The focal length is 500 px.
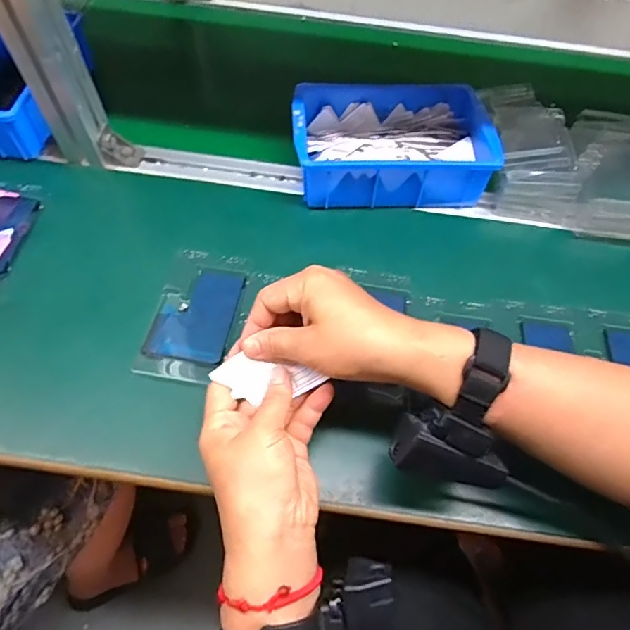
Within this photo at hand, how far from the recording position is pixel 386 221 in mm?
508

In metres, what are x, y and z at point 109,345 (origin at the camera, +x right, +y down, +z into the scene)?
(-0.182, 0.026, 0.452)

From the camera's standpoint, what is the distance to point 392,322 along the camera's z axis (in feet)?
1.036

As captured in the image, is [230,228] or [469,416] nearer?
[469,416]

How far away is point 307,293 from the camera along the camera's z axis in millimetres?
331

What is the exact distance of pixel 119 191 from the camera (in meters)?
0.511

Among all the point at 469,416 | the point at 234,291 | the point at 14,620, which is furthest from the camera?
the point at 14,620

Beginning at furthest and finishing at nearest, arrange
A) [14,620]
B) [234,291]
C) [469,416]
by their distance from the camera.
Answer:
[14,620] > [234,291] > [469,416]

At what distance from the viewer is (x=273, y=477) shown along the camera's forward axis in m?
0.299

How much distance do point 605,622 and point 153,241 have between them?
56.8cm

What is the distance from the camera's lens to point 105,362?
44.6 cm

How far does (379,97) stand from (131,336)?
36.4cm

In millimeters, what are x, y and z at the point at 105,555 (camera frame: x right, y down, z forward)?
(-340, 390, 855)

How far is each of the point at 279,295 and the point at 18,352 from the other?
0.256 metres

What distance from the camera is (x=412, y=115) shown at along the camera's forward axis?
0.535m

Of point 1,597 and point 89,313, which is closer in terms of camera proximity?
point 89,313

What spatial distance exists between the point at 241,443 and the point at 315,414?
0.212 ft

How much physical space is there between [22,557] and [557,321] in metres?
0.615

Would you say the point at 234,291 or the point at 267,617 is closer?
the point at 267,617

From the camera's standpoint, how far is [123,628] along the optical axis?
1.111m

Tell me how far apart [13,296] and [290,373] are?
0.272 m

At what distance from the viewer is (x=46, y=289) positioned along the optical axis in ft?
1.501

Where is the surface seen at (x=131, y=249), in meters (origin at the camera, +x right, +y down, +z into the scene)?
(-0.177, -0.064, 0.483)
